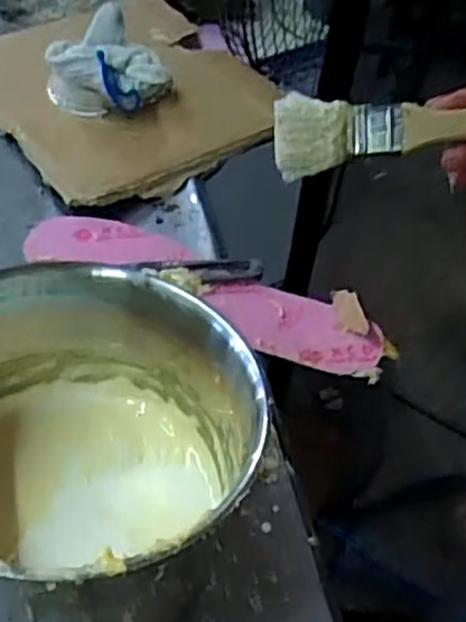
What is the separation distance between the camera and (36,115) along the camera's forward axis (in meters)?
0.66

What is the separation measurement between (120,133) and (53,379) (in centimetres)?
27.5

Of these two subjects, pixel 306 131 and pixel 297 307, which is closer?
pixel 306 131

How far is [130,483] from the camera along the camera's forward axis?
0.40m

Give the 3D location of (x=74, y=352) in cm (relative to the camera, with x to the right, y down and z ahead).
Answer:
(-8.9, 2.4, 41.9)

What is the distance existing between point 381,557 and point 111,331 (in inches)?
37.17

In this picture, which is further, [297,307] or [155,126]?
[155,126]

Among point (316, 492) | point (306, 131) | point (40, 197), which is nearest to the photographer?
point (306, 131)

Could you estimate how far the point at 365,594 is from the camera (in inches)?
45.28

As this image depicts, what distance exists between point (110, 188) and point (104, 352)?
0.20m

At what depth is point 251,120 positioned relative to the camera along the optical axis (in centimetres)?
66.8

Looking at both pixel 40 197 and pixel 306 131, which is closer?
pixel 306 131

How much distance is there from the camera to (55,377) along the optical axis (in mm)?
430

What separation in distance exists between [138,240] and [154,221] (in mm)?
29

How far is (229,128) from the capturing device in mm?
657

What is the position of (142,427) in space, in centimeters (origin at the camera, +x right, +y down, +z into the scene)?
(-5.3, 6.9, 43.5)

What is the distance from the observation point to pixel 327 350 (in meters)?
0.49

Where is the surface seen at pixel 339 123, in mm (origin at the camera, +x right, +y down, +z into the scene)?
(52, -90, 381)

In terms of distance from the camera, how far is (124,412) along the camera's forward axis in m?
0.44

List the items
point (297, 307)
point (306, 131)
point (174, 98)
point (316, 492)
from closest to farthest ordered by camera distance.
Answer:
point (306, 131)
point (297, 307)
point (174, 98)
point (316, 492)

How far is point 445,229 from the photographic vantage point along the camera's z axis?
1.83m

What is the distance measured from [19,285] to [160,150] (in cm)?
27.0

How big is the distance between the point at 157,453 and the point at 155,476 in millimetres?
14
